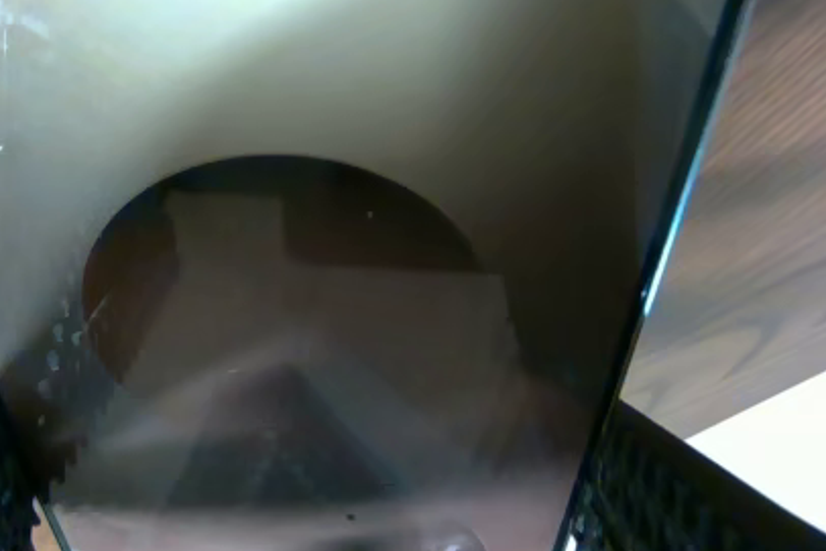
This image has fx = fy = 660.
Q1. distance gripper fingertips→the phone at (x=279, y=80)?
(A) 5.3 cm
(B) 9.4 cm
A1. (A)

